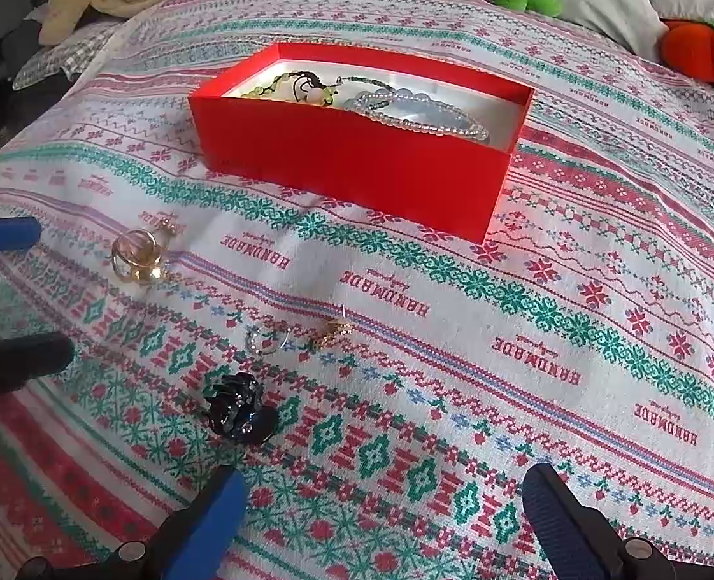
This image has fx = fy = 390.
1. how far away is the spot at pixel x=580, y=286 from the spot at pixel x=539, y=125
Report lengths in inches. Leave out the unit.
5.7
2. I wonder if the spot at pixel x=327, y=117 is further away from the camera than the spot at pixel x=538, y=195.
No
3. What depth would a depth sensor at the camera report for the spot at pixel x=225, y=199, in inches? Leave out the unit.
8.5
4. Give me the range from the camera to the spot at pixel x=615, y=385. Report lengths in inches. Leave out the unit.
5.5
